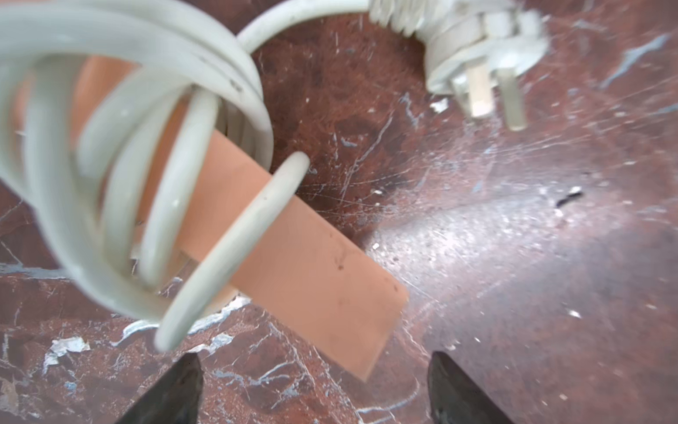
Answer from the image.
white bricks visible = No
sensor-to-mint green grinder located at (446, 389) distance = Not in this picture
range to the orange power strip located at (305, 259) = 9 cm
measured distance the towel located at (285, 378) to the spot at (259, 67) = Not in view
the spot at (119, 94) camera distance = 6 cm
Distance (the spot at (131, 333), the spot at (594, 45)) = 27 cm
